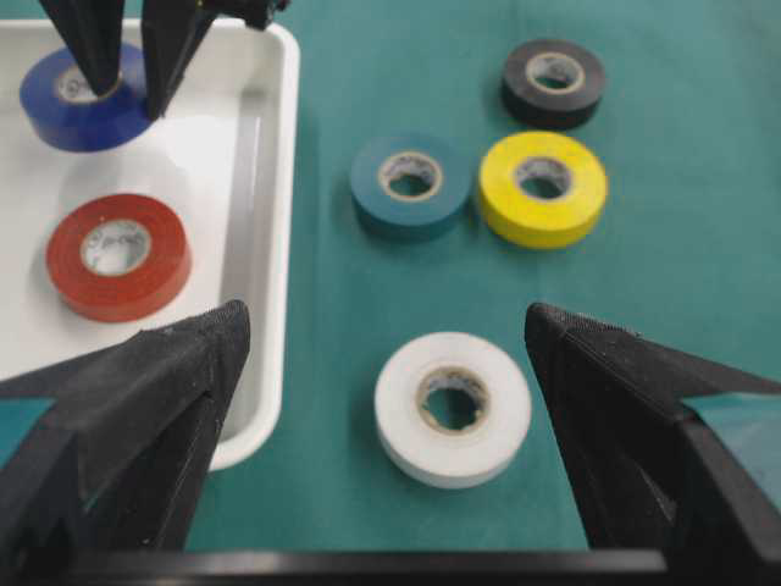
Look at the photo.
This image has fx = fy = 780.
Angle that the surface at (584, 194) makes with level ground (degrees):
1°
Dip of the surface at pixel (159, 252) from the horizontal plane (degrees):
8°
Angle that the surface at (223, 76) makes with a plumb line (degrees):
19°
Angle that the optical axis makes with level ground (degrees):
58°
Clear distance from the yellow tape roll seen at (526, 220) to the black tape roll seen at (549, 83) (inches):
0.8 inches
